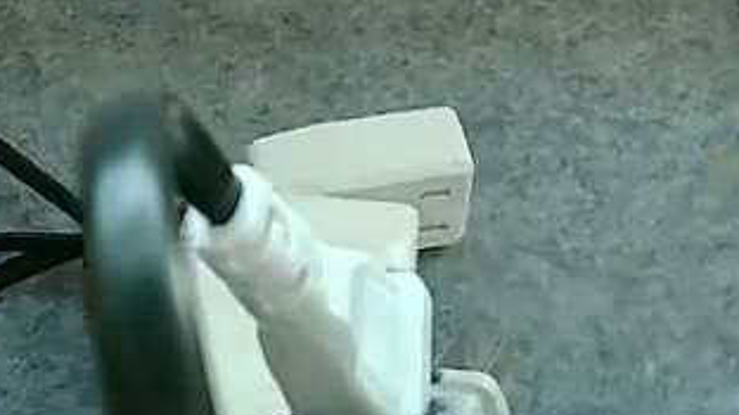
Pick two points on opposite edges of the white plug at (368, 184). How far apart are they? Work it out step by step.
Physical size: about 3.9 cm
Endpoints: (297, 194), (471, 172)
Size in pixels = sqrt((471 - 297)^2 + (194 - 172)^2) = 175 px
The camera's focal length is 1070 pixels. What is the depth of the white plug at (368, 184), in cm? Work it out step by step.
Distance = focal length * physical size / size in pixels = 1070 * 3.9 / 175 = 23.8 cm
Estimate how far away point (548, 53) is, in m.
0.31
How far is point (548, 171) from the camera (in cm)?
27.4
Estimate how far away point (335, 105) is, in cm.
28.3
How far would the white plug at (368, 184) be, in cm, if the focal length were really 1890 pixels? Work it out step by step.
Distance = focal length * physical size / size in pixels = 1890 * 3.9 / 175 = 42.1 cm
